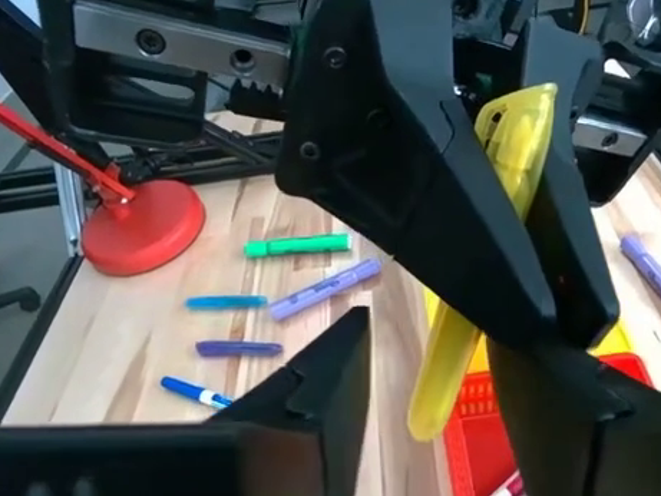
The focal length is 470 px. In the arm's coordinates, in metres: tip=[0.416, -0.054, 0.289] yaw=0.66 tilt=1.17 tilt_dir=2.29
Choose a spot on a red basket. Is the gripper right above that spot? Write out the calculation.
Red basket: at (482, 463)
Spot straight below the gripper: (433, 322)
Error right in the image ≈ 0.021 m
Error up in the image ≈ 0.072 m (measured parallel to the ground, though from here the point appears below the landing spot)
Image right, in the arm's axes = (cos(yaw), sin(yaw)) = (cos(0.66), sin(0.66)) = (0.790, 0.613)
Image up, in the arm's axes = (-sin(yaw), cos(yaw)) = (-0.613, 0.790)
Move = error right × image right + error up × image up = 0.021 × (0.790, 0.613) + 0.072 × (-0.613, 0.790) = (-0.028, 0.070) m
Goal = tip + move = (0.416, -0.054) + (-0.028, 0.070) = (0.388, 0.016) m
Length of the move = √((-0.028)² + 0.070²) = 0.075 m
Lined up (within 0.02 m)? 0.075 ≥ 0.02, so no
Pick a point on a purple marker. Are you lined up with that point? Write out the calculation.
Purple marker: at (290, 306)
Spot straight below the gripper: (433, 322)
Error right in the image ≈ -0.149 m
Error up in the image ≈ 0.227 m
Image right, in the arm's axes = (cos(yaw), sin(yaw)) = (cos(0.66), sin(0.66)) = (0.790, 0.613)
Image up, in the arm's axes = (-sin(yaw), cos(yaw)) = (-0.613, 0.790)
Move = error right × image right + error up × image up = -0.149 × (0.790, 0.613) + 0.227 × (-0.613, 0.790) = (-0.257, 0.088) m
Goal = tip + move = (0.416, -0.054) + (-0.257, 0.088) = (0.159, 0.034) m
Length of the move = √((-0.257)² + 0.088²) = 0.272 m
Lined up (within 0.02 m)? 0.272 ≥ 0.02, so no
